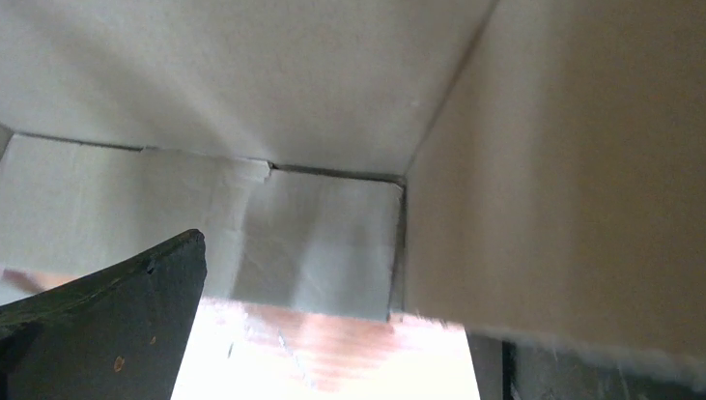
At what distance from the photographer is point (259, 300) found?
190 millimetres

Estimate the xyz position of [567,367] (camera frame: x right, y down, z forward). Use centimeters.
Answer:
(3.7, 2.9, 7.3)

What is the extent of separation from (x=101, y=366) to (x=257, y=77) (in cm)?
8.8

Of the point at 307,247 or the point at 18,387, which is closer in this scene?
the point at 18,387

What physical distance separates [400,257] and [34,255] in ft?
0.557

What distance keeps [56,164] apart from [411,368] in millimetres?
189

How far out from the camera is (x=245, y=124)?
0.157m

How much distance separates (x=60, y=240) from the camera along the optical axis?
0.618 feet

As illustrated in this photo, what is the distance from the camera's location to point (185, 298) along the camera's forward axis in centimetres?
13.2

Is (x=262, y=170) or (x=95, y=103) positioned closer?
(x=95, y=103)

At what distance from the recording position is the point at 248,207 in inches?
7.43

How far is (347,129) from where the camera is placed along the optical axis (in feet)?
0.504

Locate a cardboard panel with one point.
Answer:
[606, 174]

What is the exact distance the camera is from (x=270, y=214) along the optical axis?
0.620 ft

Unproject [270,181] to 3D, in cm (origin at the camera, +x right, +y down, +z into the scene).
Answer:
(-3.8, -0.9, 18.9)

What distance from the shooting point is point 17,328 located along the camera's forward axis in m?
0.066

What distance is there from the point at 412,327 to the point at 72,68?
0.167m

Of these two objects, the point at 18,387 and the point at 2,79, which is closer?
the point at 18,387
